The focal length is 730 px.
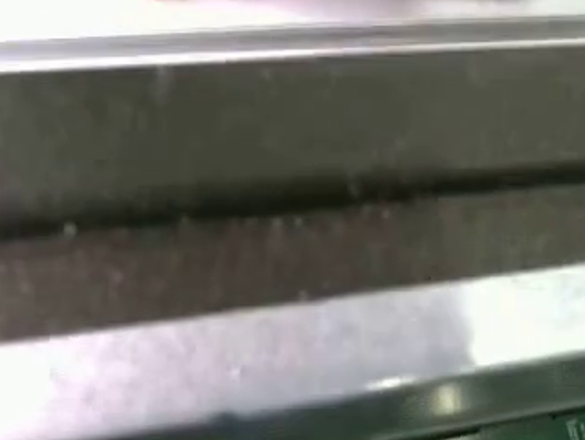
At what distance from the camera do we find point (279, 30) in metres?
0.256

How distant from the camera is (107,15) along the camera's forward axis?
0.817 ft

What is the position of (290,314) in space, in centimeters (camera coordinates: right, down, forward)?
(0.0, 0.5, 3.6)

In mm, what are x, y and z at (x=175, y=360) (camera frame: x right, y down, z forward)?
(-6, 7, 35)

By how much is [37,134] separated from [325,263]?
15mm

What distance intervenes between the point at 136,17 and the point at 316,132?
226mm

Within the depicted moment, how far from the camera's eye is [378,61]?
4.0 centimetres

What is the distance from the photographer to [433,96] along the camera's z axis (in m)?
0.040

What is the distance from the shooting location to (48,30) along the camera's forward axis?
0.245 metres

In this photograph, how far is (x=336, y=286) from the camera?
0.037 m

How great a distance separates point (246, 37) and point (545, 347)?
228 mm

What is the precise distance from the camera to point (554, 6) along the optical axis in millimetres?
274

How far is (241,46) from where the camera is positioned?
9.93 inches

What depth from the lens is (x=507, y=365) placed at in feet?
0.121

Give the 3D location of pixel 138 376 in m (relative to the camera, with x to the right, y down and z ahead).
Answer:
(-0.007, 0.007, 0.034)

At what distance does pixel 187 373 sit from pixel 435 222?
15 mm
